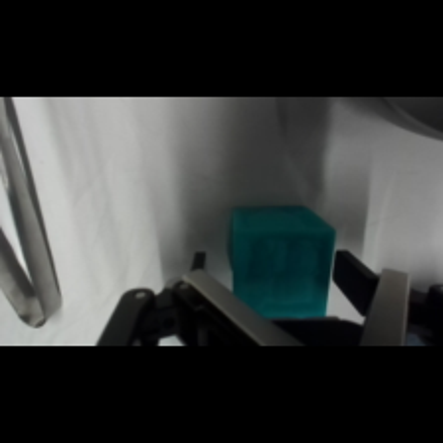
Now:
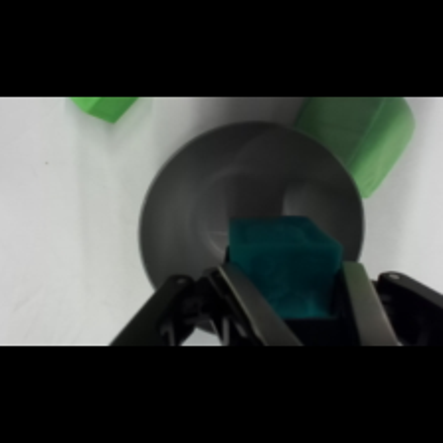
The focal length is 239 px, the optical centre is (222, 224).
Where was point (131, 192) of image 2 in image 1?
out of view
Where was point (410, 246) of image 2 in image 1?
out of view
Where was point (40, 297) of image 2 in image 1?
[107, 176]
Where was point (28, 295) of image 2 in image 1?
[90, 175]
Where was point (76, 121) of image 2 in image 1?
out of view
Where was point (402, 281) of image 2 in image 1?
on the gripper
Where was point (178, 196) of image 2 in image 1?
out of view
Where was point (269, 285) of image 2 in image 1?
moved
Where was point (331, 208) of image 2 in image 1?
out of view
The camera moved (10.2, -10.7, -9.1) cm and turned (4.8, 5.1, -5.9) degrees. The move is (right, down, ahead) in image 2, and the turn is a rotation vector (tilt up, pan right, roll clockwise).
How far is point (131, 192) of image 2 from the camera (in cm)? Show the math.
Same point in image 1: out of view, so can't triangulate
Depth by eye ≈ 23.6 cm
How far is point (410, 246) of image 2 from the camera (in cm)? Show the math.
Same point in image 1: out of view, so can't triangulate
Depth by eye ≈ 26.0 cm
